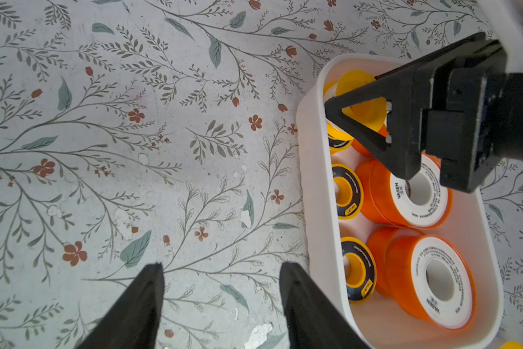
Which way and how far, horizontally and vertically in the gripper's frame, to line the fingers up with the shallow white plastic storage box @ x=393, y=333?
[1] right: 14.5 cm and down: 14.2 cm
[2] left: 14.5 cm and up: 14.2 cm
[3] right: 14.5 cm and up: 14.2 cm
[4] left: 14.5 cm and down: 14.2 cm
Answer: [1] right: 14.5 cm and down: 14.2 cm
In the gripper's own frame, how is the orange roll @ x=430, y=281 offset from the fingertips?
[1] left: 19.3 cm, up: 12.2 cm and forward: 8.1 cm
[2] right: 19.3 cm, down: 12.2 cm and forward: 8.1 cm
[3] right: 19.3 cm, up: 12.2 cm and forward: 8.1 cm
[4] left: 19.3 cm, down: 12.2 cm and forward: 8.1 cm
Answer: [2] right: 19.3 cm, down: 12.2 cm and forward: 8.1 cm
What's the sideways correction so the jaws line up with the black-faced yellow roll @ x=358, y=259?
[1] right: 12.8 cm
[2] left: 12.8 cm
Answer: [1] right: 12.8 cm
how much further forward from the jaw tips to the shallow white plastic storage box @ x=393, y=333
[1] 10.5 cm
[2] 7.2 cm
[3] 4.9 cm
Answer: [3] 4.9 cm
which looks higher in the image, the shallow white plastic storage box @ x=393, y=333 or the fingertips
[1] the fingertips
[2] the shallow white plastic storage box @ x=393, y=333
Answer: [1] the fingertips
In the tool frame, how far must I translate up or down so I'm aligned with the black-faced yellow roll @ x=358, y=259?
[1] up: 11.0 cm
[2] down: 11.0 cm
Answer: [2] down: 11.0 cm
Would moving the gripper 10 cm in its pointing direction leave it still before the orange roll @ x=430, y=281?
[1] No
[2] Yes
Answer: [1] No
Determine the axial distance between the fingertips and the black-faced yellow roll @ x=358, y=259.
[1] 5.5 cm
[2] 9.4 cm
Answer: [2] 9.4 cm
